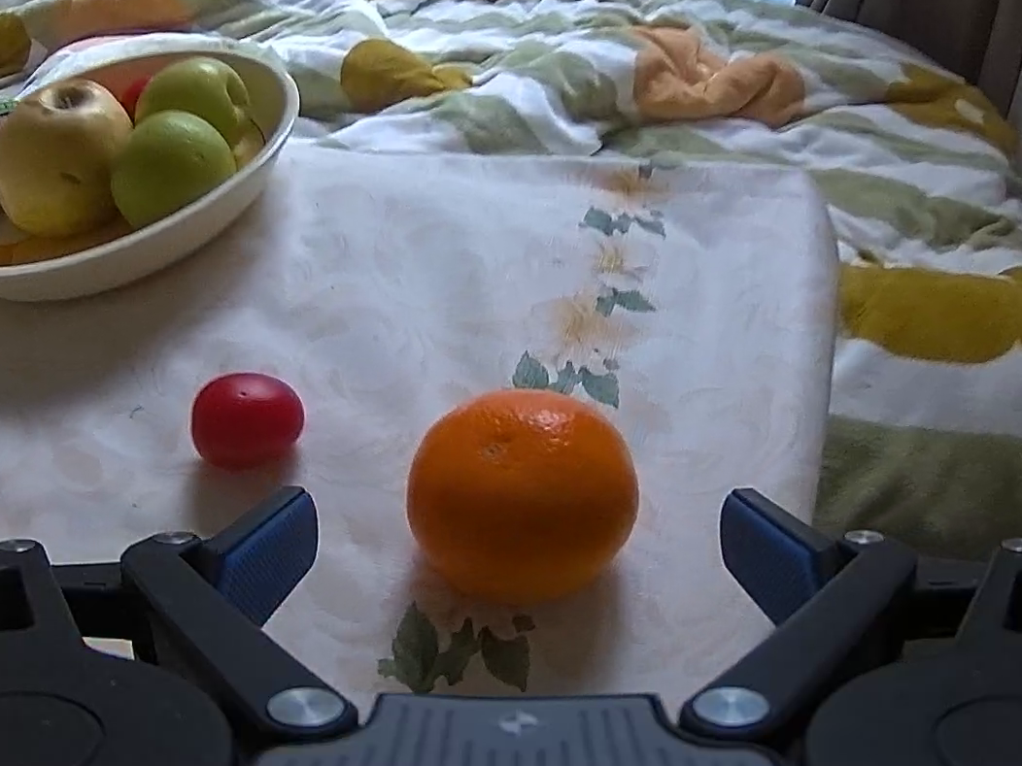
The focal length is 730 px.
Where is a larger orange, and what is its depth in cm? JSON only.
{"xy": [523, 494], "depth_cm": 14.0}
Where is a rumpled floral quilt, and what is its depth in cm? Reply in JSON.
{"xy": [602, 49], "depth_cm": 72.8}
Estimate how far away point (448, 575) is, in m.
0.173
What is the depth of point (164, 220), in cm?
23.7
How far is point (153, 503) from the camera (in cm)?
19.5
